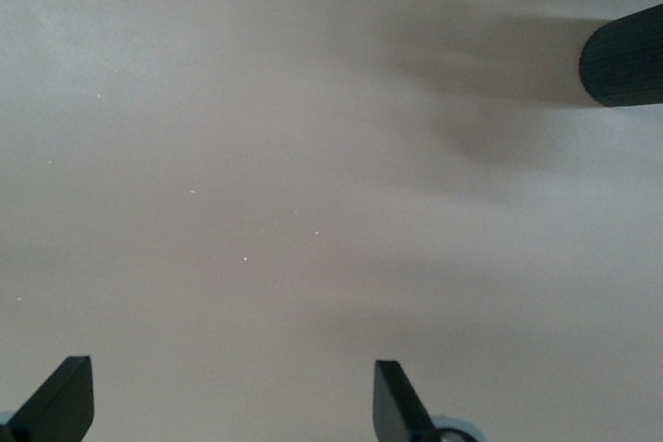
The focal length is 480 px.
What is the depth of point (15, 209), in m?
0.553
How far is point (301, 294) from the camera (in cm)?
56.5
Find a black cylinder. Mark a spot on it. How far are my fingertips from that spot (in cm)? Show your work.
Where the fingertips would meet: pixel (238, 371), depth ≈ 16.4 cm
Black cylinder: pixel (622, 53), depth ≈ 44.8 cm
Ahead = object depth - fingertip depth = 44.8 - 16.4 = 28.4 cm
Right of the fingertips ≈ 34.4 cm
Down from the fingertips ≈ -19.6 cm
Distance = sqrt(ahead^2 + right^2 + down^2) = sqrt(28.4^2 + 34.4^2 + (-19.6)^2) = 48.7 cm
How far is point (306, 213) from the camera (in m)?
0.552
